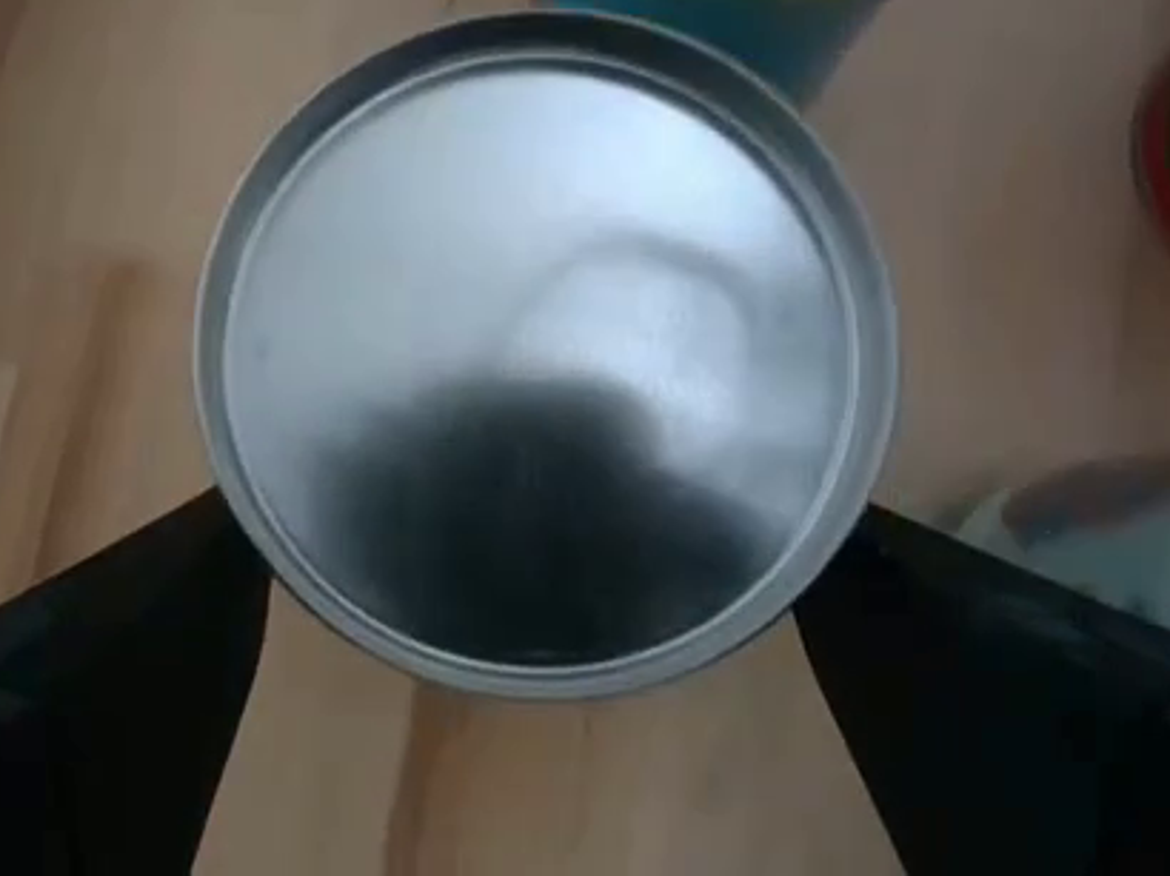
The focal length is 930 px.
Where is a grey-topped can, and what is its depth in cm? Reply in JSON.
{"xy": [549, 306], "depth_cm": 9.0}
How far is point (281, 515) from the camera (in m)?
0.09
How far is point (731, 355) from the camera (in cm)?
8.8
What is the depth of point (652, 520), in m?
0.09
